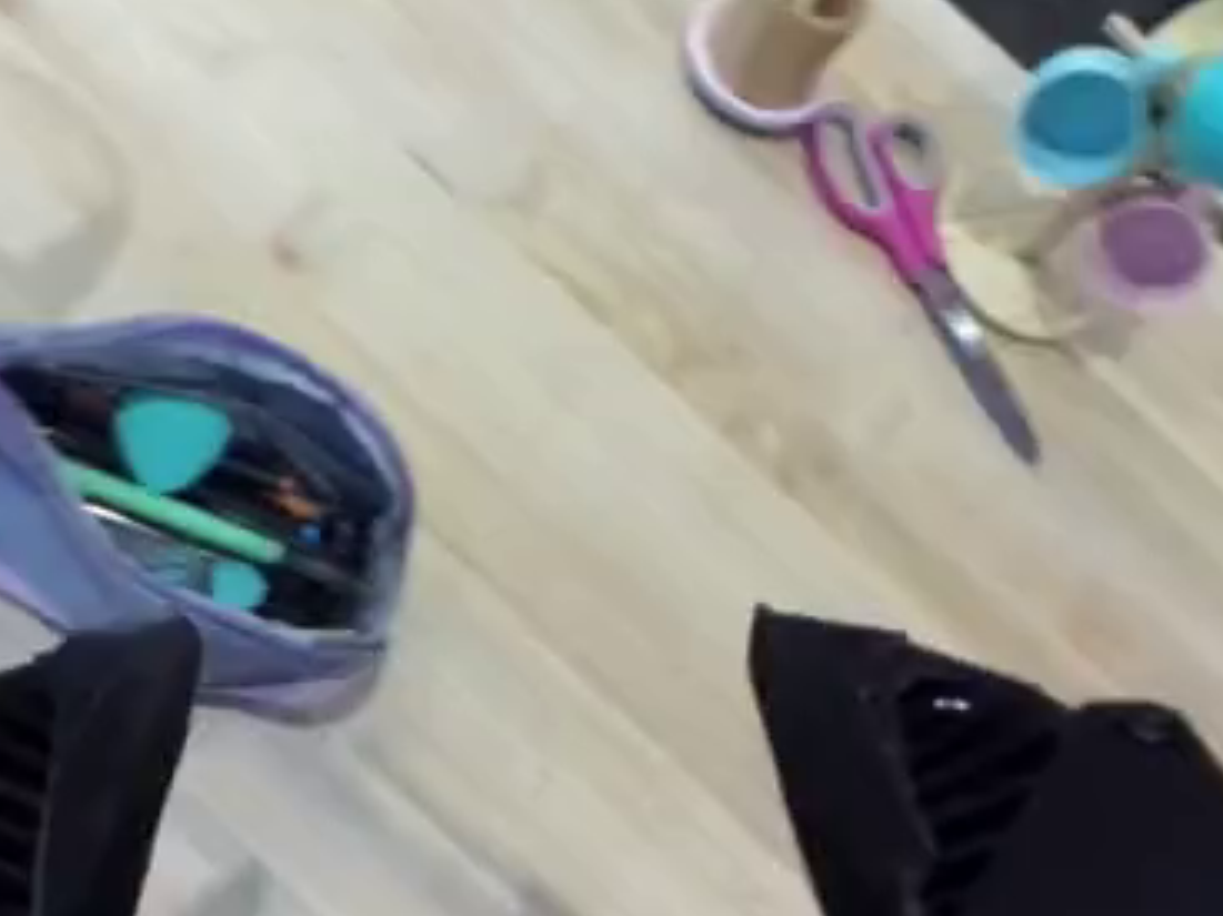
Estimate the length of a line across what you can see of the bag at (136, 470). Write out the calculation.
Actual span ≈ 13.0 cm
Endpoints: (58, 627), (211, 321)
Span in the image = √((211 − 58)² + (627 − 321)²) = 342 px
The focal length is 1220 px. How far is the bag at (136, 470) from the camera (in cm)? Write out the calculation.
Distance = focal length × actual span ÷ span in the image = 1220 × 13.0 ÷ 342 = 46.4 cm
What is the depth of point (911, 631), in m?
0.565
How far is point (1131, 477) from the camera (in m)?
0.619
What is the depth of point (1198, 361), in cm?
65.1
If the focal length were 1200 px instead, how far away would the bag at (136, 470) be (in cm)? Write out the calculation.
Distance = focal length × actual span ÷ span in the image = 1200 × 13.0 ÷ 342 = 45.6 cm
